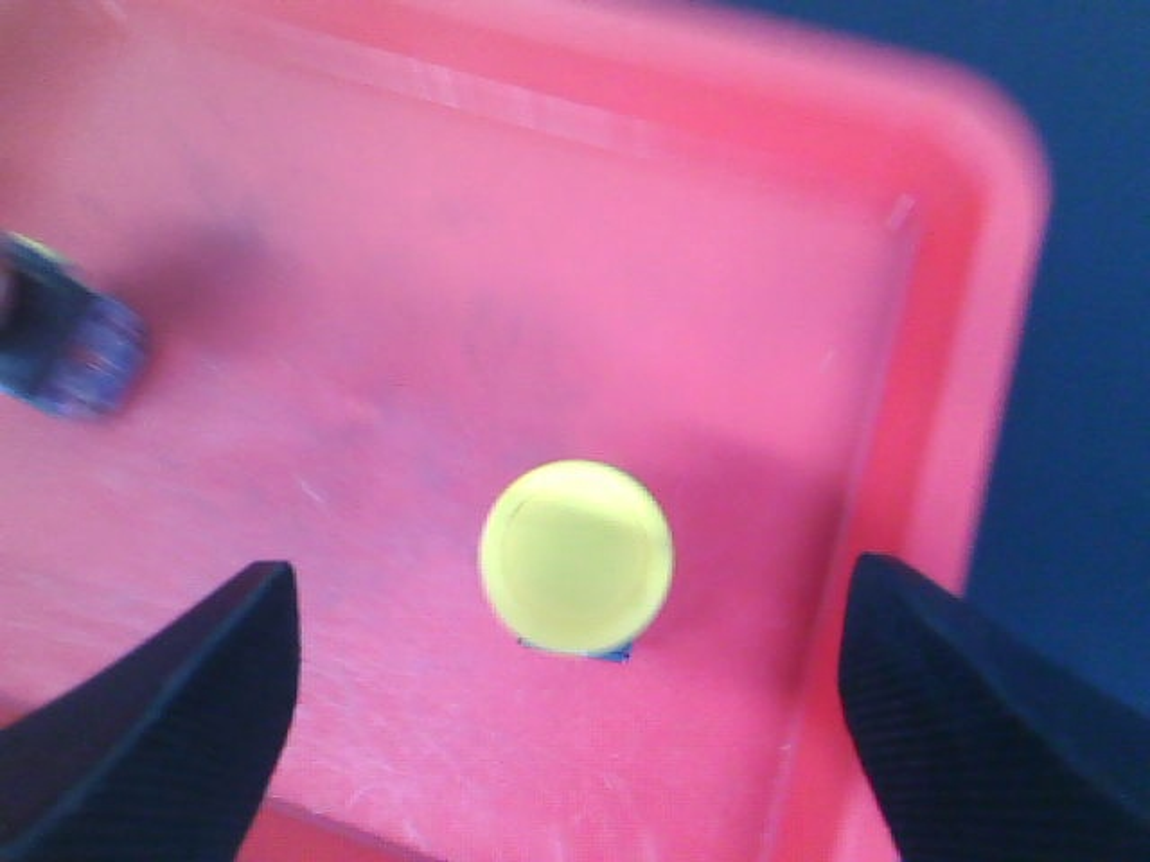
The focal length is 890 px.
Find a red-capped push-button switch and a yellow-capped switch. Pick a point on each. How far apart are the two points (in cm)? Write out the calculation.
Red-capped push-button switch: pixel (61, 340), depth ≈ 23.6 cm
Yellow-capped switch: pixel (575, 555), depth ≈ 18.9 cm
Offset across the image ≈ 14.4 cm
Depth offset = 23.6 − 18.9 = 4.7 cm
Total distance = √(offset across the image² + depth offset²) = √(14.4² + 4.7²) = 15.1 cm
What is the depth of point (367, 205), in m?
0.30
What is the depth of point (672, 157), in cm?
29.3
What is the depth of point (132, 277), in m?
0.29
